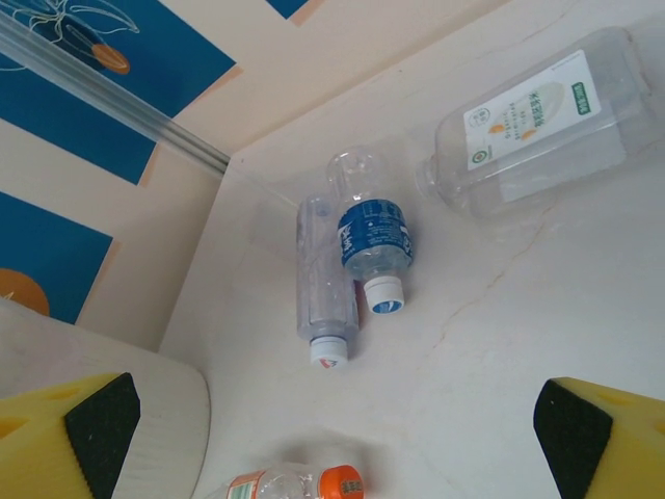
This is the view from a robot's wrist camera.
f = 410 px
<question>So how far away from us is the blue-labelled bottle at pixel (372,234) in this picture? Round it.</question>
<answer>13 in</answer>
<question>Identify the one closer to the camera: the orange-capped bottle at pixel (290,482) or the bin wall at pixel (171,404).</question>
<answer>the orange-capped bottle</answer>
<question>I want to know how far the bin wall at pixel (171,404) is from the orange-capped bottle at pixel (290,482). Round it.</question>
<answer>8 in</answer>
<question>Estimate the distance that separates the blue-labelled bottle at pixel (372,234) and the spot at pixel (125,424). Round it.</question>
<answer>10 in</answer>
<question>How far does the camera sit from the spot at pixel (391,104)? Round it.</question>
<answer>19 in</answer>
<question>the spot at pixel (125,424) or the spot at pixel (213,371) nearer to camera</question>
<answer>the spot at pixel (125,424)</answer>
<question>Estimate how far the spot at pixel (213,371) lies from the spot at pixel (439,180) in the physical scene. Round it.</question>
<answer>15 in</answer>
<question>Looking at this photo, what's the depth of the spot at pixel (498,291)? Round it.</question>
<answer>12 in</answer>
